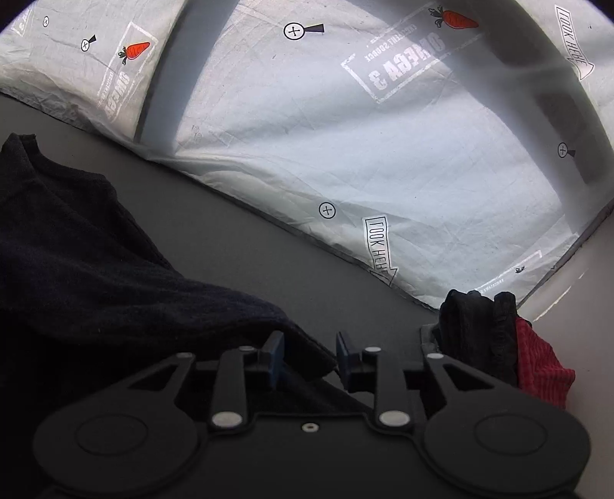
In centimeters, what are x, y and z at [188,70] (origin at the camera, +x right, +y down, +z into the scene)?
(-18.7, -29.1, 32.3)

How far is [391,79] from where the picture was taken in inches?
12.73

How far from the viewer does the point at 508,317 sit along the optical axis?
1.222ft

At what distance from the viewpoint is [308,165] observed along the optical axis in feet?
1.40

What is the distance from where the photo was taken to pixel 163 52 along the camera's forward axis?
297 millimetres

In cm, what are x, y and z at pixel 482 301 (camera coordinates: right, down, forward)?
(27.5, 5.8, 40.9)

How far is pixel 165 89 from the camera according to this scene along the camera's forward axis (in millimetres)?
340

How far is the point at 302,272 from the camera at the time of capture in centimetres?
43.1

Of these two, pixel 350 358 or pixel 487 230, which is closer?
pixel 350 358

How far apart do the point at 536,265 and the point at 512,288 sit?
0.251ft

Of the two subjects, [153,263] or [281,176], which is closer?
[153,263]

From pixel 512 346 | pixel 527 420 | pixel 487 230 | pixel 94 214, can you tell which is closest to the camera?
pixel 527 420

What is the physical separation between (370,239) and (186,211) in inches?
12.48

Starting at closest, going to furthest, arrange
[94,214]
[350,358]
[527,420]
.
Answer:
[527,420] → [350,358] → [94,214]

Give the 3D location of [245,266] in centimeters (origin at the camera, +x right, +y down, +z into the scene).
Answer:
(-9.1, 0.1, 37.4)

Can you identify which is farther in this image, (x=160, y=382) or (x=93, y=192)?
(x=93, y=192)

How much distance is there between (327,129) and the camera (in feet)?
1.26

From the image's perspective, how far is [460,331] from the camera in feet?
1.18

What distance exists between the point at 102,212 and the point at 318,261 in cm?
33.6

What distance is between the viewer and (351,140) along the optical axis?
394 mm

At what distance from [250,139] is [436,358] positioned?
0.41 m

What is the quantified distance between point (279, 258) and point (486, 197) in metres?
0.37

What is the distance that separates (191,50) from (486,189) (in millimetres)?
523
